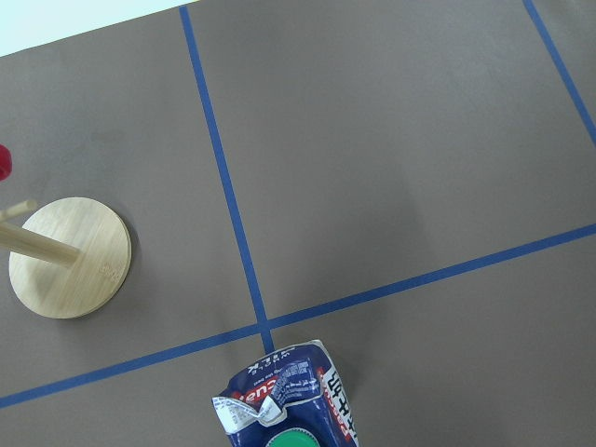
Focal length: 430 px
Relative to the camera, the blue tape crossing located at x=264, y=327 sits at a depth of 44 cm.
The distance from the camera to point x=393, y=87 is 49 cm.
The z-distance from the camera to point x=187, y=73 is 51 cm.
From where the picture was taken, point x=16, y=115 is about 51 cm away.
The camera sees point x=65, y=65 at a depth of 52 cm.
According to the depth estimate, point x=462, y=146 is 47 cm from the camera.
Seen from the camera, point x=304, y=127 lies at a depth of 49 cm.
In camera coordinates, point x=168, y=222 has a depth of 47 cm.
